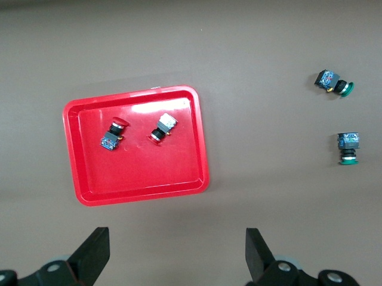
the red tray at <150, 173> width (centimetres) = 33.1
